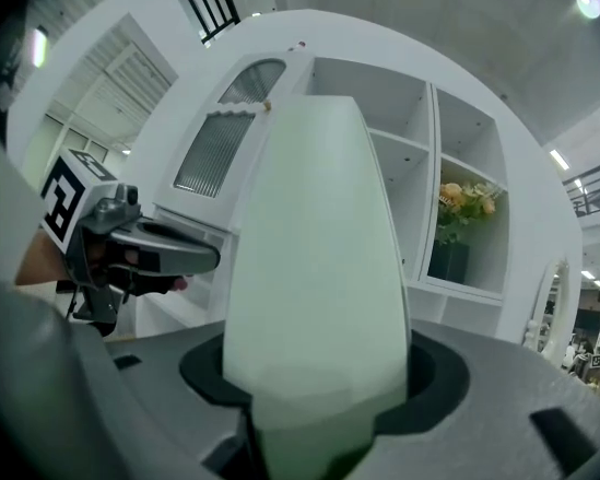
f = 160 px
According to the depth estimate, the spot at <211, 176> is 36.8 cm from the camera.
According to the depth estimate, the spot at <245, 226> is 8.0 cm from the camera.
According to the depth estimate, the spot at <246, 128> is 36.6 cm from the camera.
